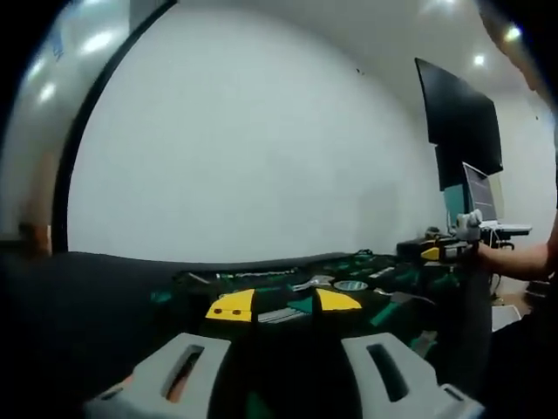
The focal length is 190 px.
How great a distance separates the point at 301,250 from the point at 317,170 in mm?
374

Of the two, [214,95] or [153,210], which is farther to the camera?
[214,95]

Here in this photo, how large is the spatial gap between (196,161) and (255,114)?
1.044 ft

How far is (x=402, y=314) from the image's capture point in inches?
5.52

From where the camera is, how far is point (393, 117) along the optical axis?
1.377 meters

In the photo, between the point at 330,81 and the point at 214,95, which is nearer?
the point at 214,95

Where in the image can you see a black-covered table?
(78, 297)

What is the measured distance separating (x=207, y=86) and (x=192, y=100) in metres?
0.099

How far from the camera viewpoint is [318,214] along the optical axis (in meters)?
0.826

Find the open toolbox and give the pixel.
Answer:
(332, 293)

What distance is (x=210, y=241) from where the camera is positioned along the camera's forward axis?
0.584 metres

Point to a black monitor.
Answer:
(461, 122)

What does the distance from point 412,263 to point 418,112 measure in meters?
2.350

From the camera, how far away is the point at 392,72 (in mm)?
1265

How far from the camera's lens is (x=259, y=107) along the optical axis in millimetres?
709

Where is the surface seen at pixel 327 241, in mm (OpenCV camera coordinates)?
(208, 149, 845)

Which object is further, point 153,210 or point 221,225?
point 221,225

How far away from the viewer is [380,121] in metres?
1.211

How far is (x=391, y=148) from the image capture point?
4.137 ft

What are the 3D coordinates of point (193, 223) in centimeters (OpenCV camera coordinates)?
(-29.3, 4.4, 55.9)
